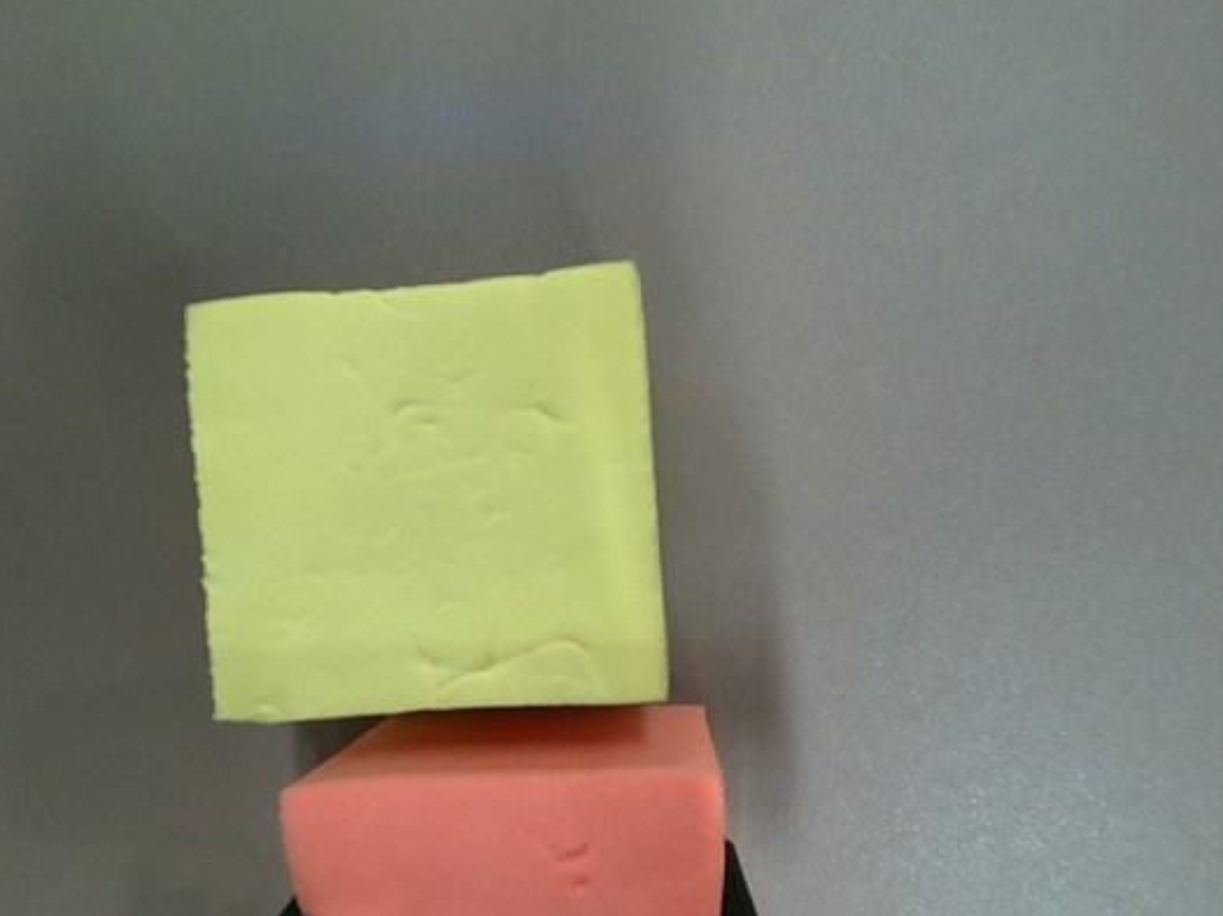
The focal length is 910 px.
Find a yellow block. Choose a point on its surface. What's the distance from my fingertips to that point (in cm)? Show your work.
Where the fingertips would meet: pixel (530, 877), depth ≈ 16.4 cm
Yellow block: pixel (427, 458), depth ≈ 12.3 cm
Forward = object depth - fingertip depth = 12.3 - 16.4 = -4.1 cm
Right of the fingertips ≈ -1.1 cm
Down from the fingertips ≈ -7.2 cm
Straight-line distance = √(forward² + right² + down²) = √((-4.1)² + (-1.1)² + (-7.2)²) = 8.4 cm
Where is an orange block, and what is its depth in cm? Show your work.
Location: (509, 872)
Edges: (301, 905), (718, 905)
Apparent size = 718 - 301 = 417 px
Actual size ≈ 5.8 cm
Depth = focal length × actual size / apparent size = 910 × 5.8 / 417 = 12.7 cm
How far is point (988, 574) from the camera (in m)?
0.171
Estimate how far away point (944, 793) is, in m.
0.172
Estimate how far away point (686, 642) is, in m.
0.178
